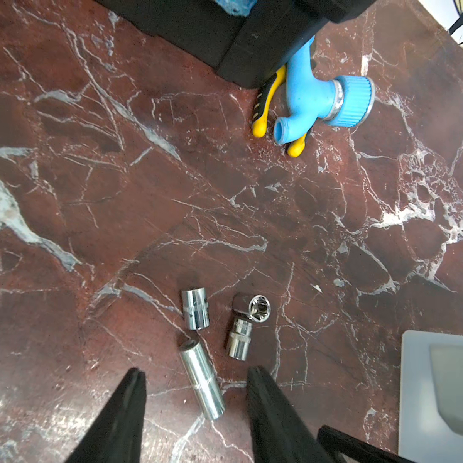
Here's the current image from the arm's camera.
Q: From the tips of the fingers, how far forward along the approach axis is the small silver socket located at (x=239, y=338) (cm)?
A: Roughly 7.3 cm.
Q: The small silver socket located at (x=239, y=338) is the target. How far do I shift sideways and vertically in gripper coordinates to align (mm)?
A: The sideways and vertical offset from the gripper's axis to the small silver socket located at (x=239, y=338) is 32 mm to the right and 63 mm down.
